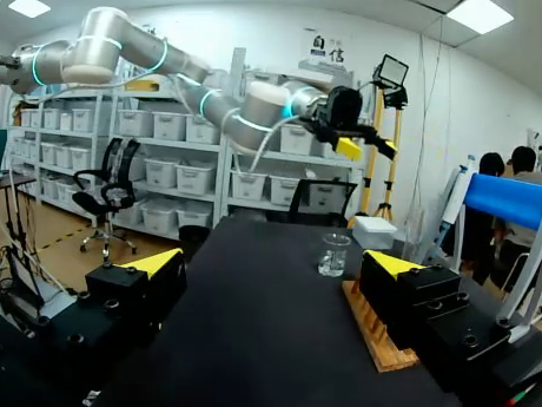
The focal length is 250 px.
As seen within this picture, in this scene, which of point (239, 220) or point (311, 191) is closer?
point (239, 220)

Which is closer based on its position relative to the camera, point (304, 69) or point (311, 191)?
point (311, 191)

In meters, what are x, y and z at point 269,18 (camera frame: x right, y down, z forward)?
(-0.027, -1.971, 2.137)

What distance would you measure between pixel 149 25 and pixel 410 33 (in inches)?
125.68

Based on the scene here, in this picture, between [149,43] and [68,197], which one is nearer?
[149,43]

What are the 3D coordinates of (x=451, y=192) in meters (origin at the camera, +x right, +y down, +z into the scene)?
(0.362, -0.007, 0.404)

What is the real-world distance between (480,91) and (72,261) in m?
4.831

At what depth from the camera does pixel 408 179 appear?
2.465m

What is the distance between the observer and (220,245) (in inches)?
24.84

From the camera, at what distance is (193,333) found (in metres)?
0.315

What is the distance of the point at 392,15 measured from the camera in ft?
6.176

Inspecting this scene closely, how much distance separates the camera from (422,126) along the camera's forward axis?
233.5cm

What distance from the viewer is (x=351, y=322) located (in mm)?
369

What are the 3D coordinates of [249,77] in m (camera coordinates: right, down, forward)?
(-0.182, -1.015, 1.828)

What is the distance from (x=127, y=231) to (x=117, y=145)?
903 mm

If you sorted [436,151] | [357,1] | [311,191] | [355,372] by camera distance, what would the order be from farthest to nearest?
[436,151], [357,1], [311,191], [355,372]

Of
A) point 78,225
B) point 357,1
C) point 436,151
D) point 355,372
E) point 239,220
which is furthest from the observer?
point 436,151

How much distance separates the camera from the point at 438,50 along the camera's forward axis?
2.103 metres

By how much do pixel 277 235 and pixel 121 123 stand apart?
1958mm

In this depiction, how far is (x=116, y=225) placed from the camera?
225.0 cm

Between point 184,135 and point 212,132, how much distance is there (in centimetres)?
30.0

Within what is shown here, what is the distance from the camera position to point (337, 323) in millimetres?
368

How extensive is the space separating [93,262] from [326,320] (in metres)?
1.923
